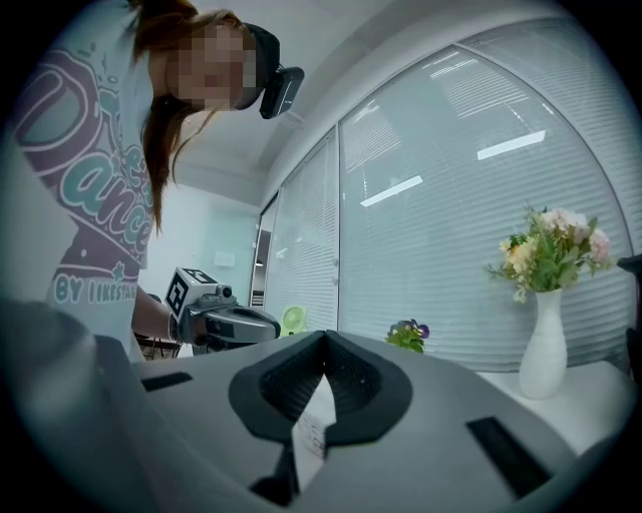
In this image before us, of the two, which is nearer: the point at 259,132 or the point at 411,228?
the point at 411,228

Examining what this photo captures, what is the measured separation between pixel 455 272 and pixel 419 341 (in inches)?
8.80

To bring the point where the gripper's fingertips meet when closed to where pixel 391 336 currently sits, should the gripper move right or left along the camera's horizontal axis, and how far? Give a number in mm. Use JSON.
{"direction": "right", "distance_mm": 168}

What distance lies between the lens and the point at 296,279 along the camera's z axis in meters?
1.044

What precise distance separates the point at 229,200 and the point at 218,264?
1.056 meters

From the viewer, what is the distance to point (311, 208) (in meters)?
1.056

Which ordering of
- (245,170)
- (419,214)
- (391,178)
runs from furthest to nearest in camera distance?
(245,170) > (391,178) > (419,214)

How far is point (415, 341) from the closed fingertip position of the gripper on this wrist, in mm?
300

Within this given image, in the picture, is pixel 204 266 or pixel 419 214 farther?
pixel 204 266

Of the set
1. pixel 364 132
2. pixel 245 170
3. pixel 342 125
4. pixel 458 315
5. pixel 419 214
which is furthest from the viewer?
pixel 245 170

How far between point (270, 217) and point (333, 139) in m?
1.599

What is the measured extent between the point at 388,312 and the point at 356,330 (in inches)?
6.62

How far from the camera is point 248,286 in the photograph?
2.232 metres

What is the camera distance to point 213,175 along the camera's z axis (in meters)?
2.024

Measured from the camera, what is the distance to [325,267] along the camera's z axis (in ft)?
2.640

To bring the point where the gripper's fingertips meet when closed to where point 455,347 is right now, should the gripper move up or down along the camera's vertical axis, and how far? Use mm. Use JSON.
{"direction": "down", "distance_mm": 190}

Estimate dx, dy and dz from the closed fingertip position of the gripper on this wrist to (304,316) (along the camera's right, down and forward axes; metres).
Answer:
(-0.094, 0.215, 0.572)

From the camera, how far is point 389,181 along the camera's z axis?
1.873ft

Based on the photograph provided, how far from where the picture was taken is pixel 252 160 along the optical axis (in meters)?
2.394

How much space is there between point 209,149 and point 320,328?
3300 millimetres

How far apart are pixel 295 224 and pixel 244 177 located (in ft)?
6.720

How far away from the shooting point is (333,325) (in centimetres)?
67.2

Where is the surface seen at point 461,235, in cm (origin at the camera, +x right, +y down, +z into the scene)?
(38.6, -6.5, 34.4)

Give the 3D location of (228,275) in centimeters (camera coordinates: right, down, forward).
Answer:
(-148.7, 24.8, 206.7)

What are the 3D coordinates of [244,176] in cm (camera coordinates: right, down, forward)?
(-148.3, -148.9, 236.0)

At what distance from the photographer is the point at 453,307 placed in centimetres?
33.5
